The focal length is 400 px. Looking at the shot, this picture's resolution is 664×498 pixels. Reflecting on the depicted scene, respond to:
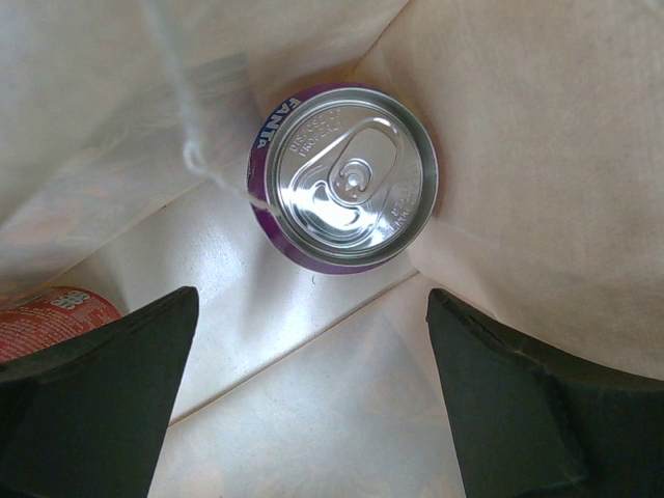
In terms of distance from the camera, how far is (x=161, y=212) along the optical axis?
221 millimetres

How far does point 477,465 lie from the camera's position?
0.334 feet

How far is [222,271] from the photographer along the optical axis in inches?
9.08

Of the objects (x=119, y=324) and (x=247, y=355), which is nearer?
(x=119, y=324)

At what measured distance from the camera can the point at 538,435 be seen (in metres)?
0.073

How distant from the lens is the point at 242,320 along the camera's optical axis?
23.7 cm

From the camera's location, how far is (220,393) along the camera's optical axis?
9.60 inches

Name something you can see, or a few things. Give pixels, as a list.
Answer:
- purple Fanta can (348, 176)

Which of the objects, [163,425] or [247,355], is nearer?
[163,425]

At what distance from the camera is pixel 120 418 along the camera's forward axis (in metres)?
0.096

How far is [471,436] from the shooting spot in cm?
10.7

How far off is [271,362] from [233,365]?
2.2 centimetres

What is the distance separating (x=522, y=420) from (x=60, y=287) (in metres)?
0.232

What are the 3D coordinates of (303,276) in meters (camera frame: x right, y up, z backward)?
(-0.015, -0.018, -0.238)

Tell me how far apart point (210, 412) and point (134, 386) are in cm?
15.7

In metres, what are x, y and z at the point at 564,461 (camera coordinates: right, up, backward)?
(0.039, -0.036, -0.066)

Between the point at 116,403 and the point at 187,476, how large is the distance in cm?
19.1
